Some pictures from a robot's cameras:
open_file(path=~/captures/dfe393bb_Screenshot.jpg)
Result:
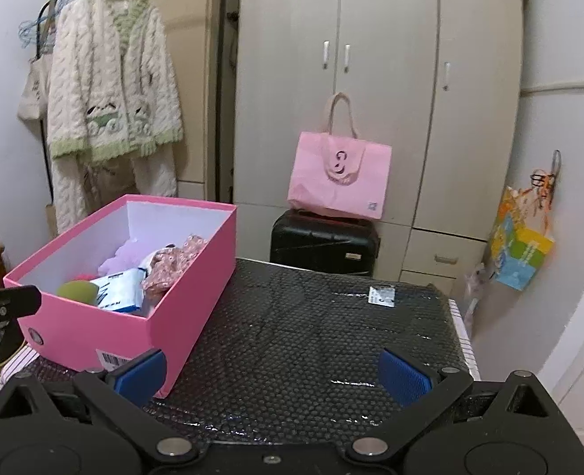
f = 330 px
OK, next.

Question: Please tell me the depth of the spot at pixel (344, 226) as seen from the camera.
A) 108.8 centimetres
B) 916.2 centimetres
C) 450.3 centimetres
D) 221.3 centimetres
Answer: A) 108.8 centimetres

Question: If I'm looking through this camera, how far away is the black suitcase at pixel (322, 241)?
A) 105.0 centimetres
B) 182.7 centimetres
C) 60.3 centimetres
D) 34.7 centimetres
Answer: A) 105.0 centimetres

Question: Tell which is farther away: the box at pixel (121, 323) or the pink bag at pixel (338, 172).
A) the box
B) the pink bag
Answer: B) the pink bag

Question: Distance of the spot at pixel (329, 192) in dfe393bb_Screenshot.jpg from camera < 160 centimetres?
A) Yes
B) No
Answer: A) Yes

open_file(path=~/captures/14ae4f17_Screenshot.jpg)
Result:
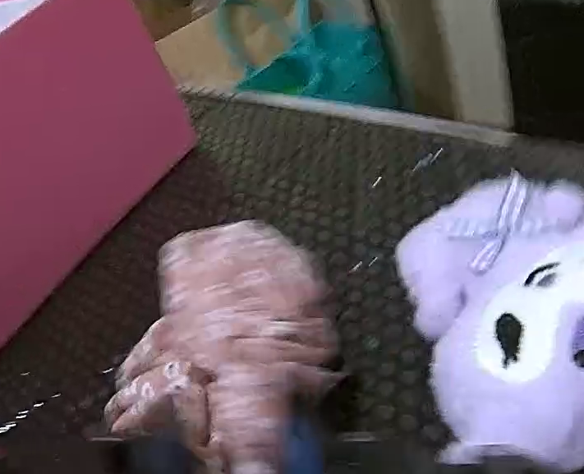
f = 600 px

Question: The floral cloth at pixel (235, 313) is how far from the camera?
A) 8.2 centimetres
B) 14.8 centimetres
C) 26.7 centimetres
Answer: B) 14.8 centimetres

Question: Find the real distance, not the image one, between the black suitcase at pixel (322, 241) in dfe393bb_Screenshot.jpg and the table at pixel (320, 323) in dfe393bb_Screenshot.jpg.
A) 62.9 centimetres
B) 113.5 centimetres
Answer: A) 62.9 centimetres

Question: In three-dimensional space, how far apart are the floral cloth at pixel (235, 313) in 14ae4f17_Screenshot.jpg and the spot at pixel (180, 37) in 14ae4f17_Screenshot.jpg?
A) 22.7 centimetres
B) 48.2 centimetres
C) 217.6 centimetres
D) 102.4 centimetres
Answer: D) 102.4 centimetres

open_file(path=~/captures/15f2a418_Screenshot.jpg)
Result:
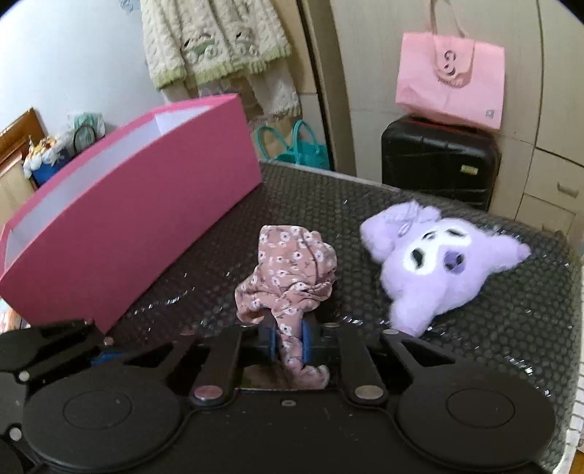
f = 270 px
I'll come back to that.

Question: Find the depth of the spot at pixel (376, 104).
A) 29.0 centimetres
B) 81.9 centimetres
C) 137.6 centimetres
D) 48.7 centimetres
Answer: B) 81.9 centimetres

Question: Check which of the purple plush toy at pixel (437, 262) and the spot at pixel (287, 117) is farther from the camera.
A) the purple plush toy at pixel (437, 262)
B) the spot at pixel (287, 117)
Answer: B) the spot at pixel (287, 117)

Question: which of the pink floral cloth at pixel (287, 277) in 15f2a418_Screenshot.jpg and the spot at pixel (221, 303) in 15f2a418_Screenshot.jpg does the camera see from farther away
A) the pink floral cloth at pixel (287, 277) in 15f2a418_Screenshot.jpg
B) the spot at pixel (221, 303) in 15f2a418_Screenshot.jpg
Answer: B) the spot at pixel (221, 303) in 15f2a418_Screenshot.jpg

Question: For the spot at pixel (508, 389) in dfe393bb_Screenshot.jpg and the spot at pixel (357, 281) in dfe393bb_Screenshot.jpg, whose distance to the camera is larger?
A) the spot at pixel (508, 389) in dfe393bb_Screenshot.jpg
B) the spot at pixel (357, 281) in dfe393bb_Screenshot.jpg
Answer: B) the spot at pixel (357, 281) in dfe393bb_Screenshot.jpg

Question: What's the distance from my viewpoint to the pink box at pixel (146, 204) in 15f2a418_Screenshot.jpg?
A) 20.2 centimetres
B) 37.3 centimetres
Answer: A) 20.2 centimetres

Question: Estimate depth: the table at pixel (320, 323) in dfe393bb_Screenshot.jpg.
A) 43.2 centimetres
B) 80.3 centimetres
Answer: A) 43.2 centimetres

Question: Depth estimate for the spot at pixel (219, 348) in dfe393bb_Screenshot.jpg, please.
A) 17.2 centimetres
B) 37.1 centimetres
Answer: B) 37.1 centimetres

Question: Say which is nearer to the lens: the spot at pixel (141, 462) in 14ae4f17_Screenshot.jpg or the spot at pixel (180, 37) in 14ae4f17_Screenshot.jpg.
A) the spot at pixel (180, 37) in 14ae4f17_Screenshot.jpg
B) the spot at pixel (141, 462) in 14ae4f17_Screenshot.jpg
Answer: B) the spot at pixel (141, 462) in 14ae4f17_Screenshot.jpg

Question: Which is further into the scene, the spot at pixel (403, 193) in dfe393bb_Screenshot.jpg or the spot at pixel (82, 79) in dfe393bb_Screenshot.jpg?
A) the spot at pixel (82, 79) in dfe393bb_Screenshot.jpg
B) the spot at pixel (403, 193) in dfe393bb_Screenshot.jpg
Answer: B) the spot at pixel (403, 193) in dfe393bb_Screenshot.jpg

